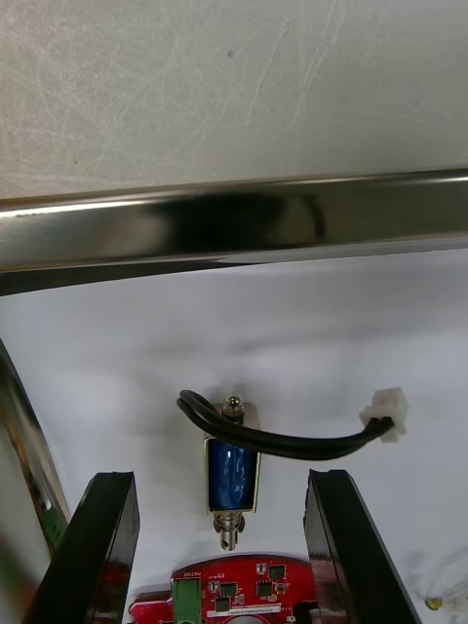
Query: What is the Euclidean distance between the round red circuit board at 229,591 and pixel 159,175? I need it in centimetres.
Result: Roughly 15 centimetres in a straight line.
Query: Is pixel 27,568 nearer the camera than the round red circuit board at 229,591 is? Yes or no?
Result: yes
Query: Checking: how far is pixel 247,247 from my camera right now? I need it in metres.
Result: It's about 0.06 metres away.
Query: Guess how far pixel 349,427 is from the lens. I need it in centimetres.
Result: Its depth is about 12 centimetres.
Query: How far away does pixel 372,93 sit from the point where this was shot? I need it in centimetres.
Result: 8 centimetres.
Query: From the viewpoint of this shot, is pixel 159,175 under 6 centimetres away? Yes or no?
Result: no
